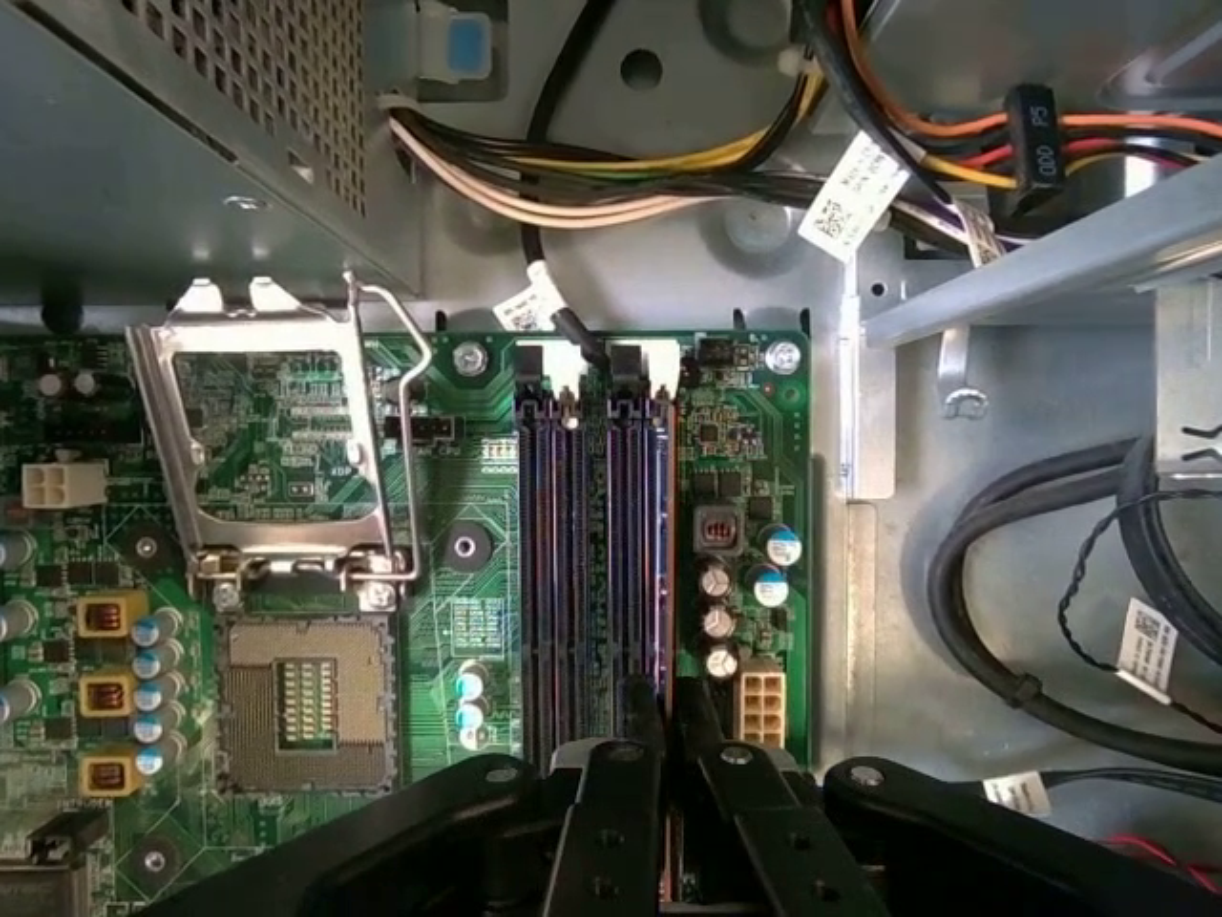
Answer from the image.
grip width for the open processor socket - 41 mm.
straight-line distance the ram near column 663, row 553 to the open processor socket near column 306, row 698 - 92 mm.
